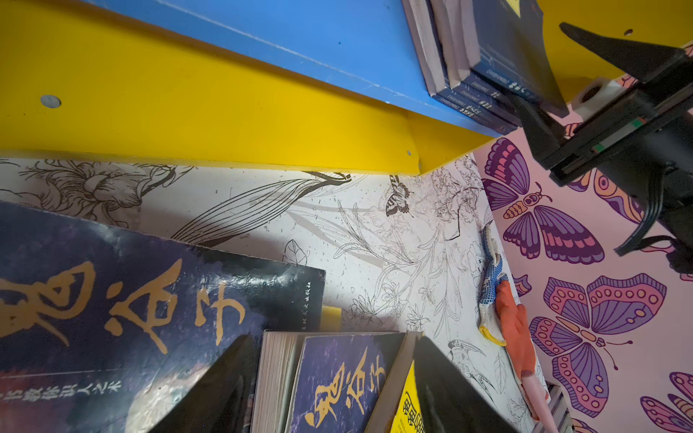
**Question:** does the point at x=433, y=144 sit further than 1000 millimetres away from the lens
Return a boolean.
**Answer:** False

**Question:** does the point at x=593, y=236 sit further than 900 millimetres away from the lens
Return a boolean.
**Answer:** False

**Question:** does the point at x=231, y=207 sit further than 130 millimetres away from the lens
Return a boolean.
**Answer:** True

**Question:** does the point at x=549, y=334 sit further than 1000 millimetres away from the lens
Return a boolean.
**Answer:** False

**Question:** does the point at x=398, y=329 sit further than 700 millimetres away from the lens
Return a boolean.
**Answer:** False

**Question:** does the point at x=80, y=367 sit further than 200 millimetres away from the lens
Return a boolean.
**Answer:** False

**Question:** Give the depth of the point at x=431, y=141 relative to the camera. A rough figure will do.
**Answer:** 426 millimetres.

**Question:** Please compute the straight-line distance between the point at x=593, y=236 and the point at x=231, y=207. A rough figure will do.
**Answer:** 700 millimetres.

